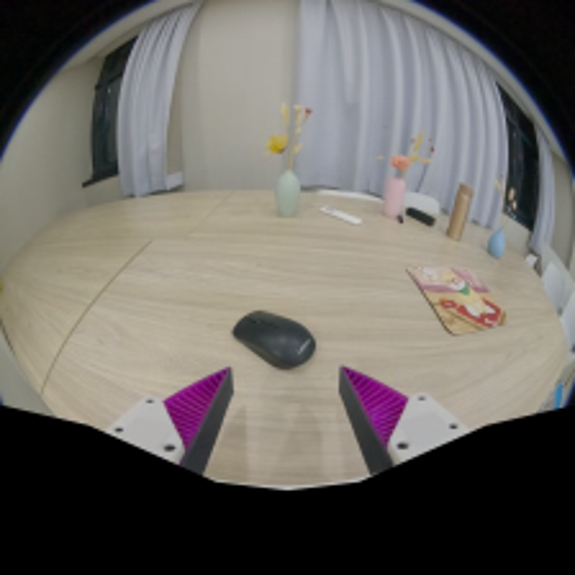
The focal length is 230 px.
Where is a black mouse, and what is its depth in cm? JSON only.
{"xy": [283, 342], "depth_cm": 24.9}
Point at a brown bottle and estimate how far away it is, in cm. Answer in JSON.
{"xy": [463, 198], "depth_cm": 54.0}
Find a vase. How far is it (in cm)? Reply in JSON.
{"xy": [288, 188], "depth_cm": 57.2}
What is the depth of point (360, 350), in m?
0.28
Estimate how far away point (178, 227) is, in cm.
57.1
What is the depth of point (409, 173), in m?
1.07
